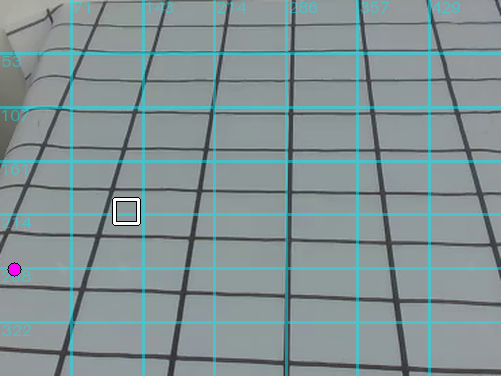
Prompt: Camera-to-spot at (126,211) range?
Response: It's about 40.9 cm away.

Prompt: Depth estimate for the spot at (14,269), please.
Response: About 37.0 cm from the camera.

